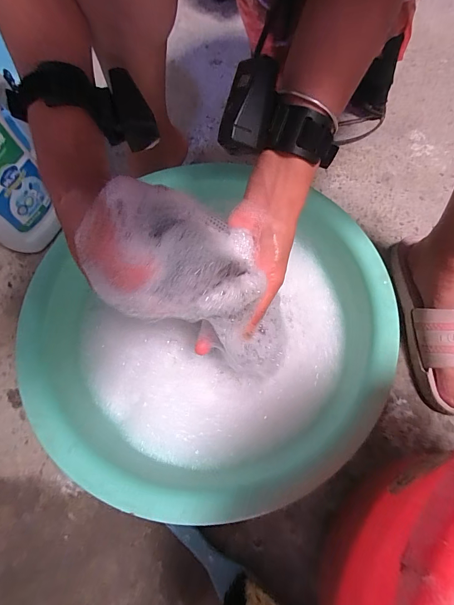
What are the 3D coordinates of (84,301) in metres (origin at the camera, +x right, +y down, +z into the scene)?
(-0.167, -0.004, 0.382)

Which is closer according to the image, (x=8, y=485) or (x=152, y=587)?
(x=152, y=587)

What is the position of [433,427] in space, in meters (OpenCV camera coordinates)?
(0.249, 0.149, 0.384)

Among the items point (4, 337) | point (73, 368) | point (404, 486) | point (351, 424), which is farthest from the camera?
point (4, 337)

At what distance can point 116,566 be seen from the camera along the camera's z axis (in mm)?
362

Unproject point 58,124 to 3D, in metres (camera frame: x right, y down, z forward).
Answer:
(-0.126, -0.134, 0.235)

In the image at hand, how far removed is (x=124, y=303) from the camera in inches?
9.01

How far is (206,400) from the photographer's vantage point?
1.112 feet

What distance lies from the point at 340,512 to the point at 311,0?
0.483m

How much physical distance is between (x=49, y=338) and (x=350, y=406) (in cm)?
30.6

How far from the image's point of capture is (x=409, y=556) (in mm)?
111

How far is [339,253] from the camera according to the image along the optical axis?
36.1 cm

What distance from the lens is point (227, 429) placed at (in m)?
0.319

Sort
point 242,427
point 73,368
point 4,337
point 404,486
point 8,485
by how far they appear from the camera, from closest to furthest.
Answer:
point 404,486 → point 242,427 → point 73,368 → point 8,485 → point 4,337

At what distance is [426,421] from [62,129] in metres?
0.481

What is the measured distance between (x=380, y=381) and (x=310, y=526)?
0.640ft

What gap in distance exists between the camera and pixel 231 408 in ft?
1.090

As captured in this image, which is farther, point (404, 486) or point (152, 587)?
point (152, 587)

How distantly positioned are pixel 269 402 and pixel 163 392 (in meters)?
0.113

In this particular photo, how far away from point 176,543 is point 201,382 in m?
0.180

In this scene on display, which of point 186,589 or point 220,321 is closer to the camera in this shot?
point 220,321

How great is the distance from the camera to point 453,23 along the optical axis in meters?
0.680

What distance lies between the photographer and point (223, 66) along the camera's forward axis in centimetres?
68.4
